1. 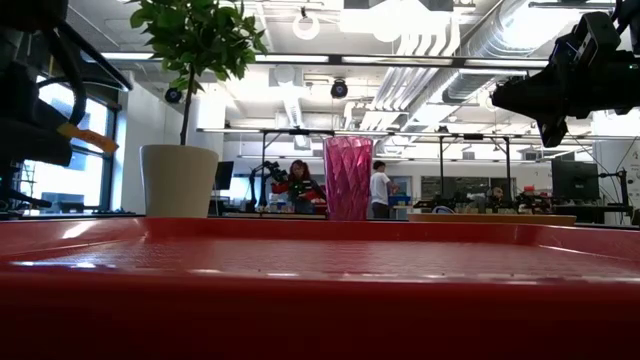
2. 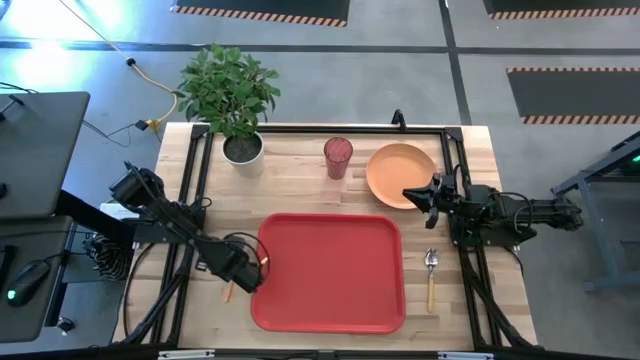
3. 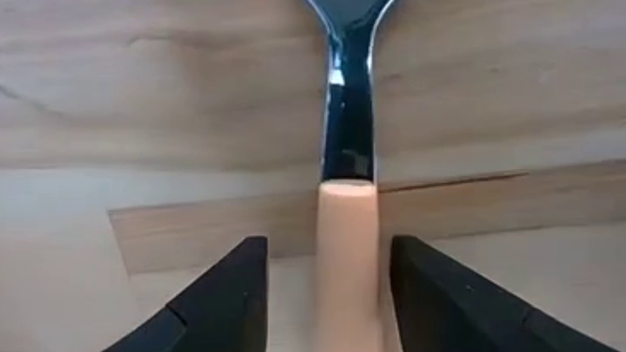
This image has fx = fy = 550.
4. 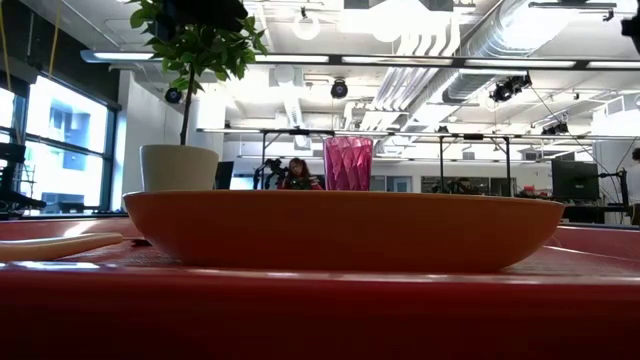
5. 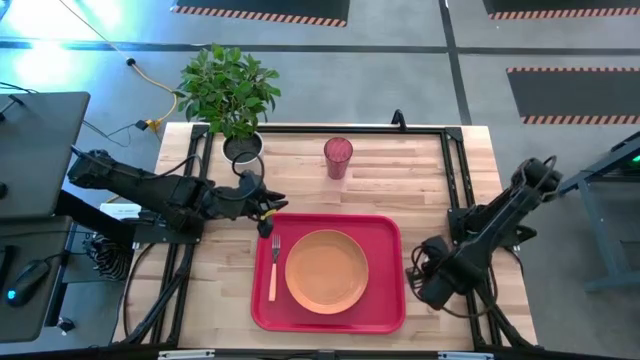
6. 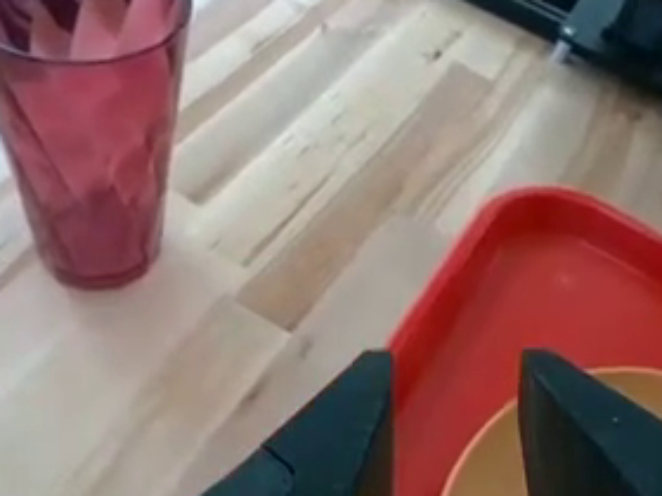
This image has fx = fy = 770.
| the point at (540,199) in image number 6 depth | 485 millimetres |
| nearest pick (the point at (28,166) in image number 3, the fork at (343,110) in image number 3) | The fork at (343,110) in image number 3 |
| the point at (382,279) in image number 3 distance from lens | 115 millimetres |
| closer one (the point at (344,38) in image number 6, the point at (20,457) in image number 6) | The point at (20,457) in image number 6 |
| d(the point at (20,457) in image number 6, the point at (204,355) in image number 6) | 96 millimetres |
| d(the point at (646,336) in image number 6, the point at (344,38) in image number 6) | 318 millimetres |
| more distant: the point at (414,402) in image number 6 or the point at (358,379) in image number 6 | The point at (414,402) in image number 6 |
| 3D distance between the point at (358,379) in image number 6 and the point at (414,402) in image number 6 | 312 millimetres |
